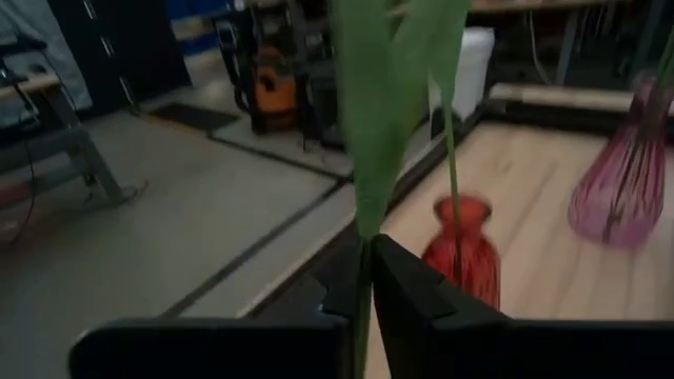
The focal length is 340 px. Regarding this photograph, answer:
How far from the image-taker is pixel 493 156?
0.481 metres

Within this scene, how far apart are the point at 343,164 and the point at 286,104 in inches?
31.15

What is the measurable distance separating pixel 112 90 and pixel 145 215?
8.279 feet

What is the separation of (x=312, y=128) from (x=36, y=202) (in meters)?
2.069

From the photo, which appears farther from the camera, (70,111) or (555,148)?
(70,111)

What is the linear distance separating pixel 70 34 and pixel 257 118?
2303mm

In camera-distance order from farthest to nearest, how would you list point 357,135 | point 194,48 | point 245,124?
point 194,48, point 245,124, point 357,135

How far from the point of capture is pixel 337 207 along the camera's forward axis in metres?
1.861

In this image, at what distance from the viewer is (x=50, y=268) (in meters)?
1.768

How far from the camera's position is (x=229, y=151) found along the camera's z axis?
2.695m

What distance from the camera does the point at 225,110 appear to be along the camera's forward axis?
3543 mm

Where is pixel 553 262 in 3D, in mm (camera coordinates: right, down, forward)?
(197, 65, 311)

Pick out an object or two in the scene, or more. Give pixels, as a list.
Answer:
- leaf (362, 227)

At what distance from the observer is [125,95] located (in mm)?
3909

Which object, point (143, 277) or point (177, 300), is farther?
point (143, 277)

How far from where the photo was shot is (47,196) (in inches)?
98.09

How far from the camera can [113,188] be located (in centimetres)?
227.7

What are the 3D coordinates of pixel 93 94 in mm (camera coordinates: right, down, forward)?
(-2669, -1068, 3662)
